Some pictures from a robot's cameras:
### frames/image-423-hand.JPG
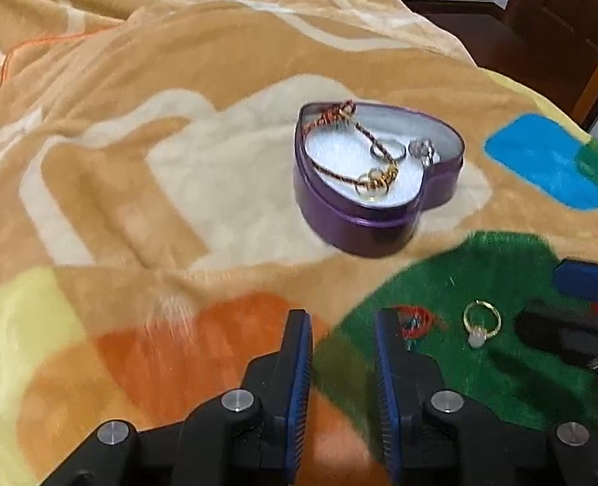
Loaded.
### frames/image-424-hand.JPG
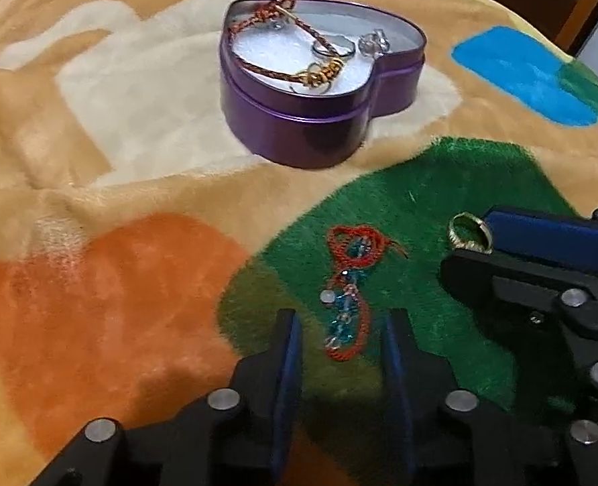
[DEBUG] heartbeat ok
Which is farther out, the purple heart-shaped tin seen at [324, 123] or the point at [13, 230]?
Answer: the purple heart-shaped tin seen at [324, 123]
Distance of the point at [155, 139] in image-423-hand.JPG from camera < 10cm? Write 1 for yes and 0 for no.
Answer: 0
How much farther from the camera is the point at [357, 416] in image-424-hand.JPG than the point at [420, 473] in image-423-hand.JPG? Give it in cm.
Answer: 4.5cm
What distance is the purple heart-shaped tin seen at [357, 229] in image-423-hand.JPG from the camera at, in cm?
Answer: 19.6cm
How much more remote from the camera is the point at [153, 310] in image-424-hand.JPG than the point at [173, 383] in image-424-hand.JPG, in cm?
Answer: 2.5cm
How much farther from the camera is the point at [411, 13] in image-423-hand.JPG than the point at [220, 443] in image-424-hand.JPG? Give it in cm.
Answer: 51.2cm
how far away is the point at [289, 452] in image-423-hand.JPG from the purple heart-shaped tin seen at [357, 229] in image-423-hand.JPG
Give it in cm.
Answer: 13.4cm
